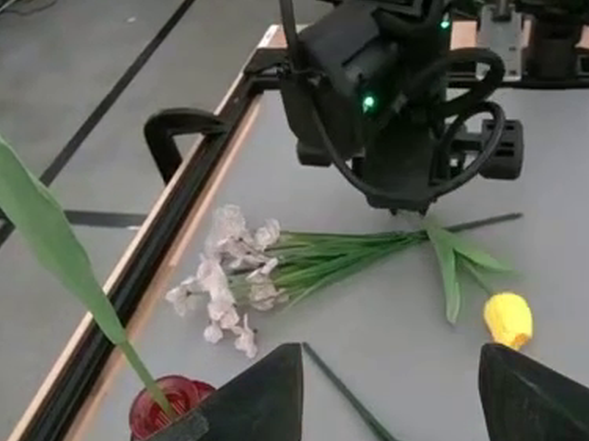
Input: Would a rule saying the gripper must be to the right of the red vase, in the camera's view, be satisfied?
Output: yes
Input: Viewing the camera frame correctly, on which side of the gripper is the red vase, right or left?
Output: left
